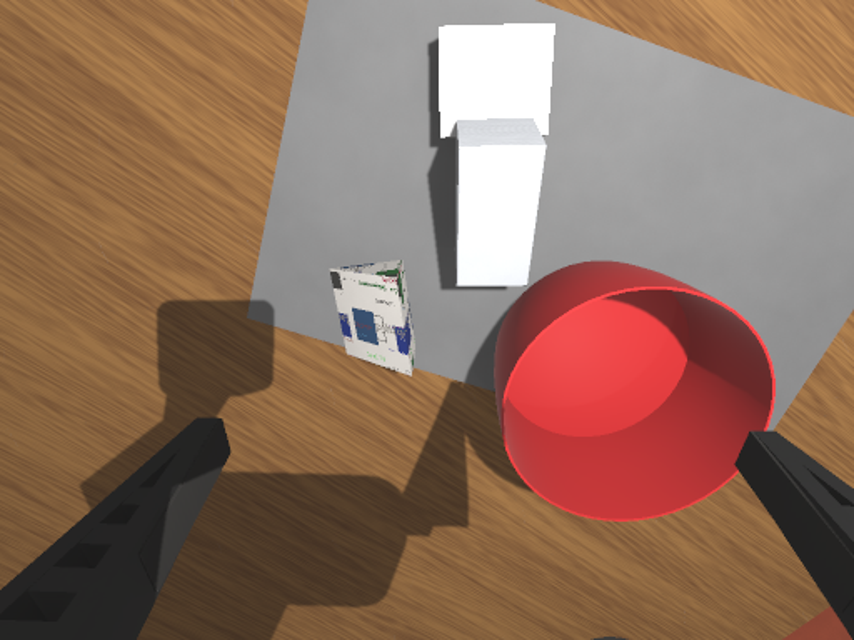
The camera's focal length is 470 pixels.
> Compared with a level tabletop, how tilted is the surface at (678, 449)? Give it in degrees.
87 deg
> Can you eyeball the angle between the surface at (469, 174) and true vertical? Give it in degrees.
70 deg
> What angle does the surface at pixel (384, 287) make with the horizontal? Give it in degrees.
43 deg
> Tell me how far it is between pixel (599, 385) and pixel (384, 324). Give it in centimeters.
16 cm
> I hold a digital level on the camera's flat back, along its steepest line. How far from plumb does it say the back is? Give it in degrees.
70 deg
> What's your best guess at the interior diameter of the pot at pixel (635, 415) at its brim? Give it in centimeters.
14 cm
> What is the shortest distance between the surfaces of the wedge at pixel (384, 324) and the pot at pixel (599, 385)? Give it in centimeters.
5 cm
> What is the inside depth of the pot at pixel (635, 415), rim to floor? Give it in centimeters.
8 cm
